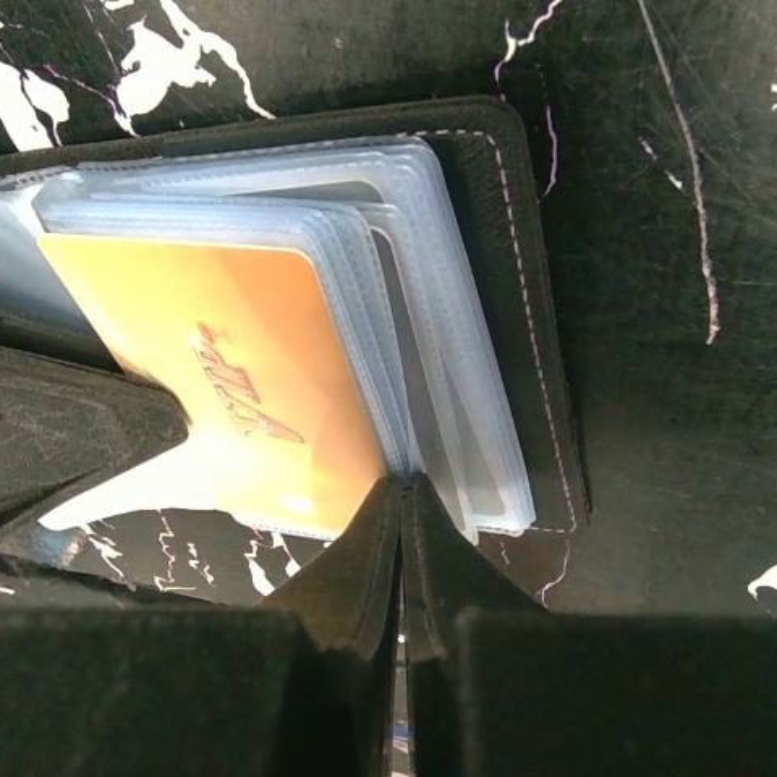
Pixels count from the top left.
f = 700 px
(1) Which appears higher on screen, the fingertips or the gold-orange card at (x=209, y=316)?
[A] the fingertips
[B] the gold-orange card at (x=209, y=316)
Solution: B
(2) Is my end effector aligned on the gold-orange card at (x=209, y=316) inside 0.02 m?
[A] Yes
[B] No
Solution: B
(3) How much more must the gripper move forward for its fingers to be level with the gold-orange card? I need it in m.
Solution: 0.009 m.
